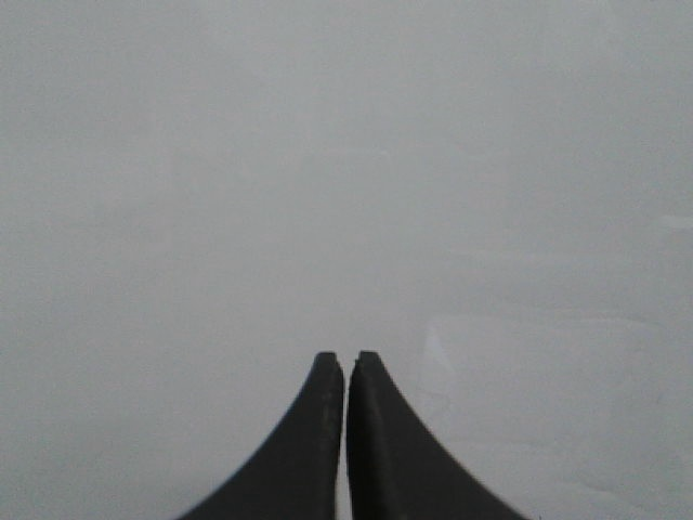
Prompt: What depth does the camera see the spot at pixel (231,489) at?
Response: I'd estimate 66 millimeters.

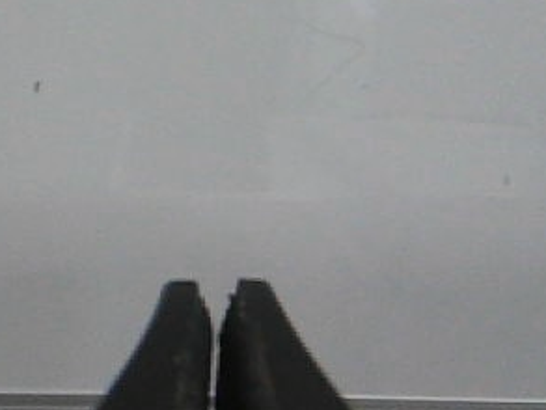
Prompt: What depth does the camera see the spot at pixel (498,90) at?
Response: I'd estimate 250 millimeters.

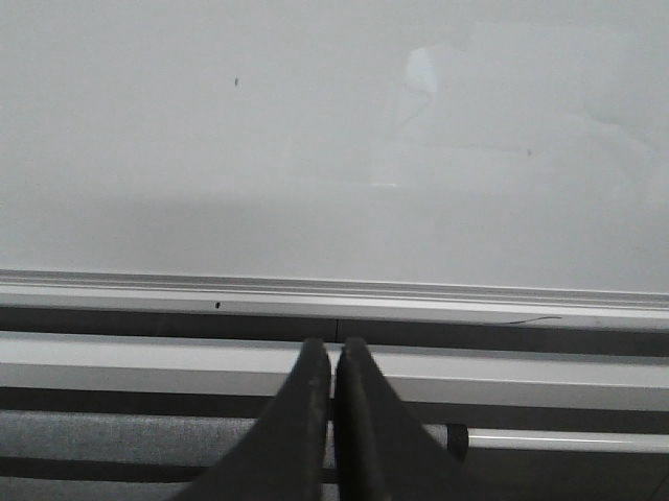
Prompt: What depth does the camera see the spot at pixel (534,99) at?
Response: I'd estimate 224 millimeters.

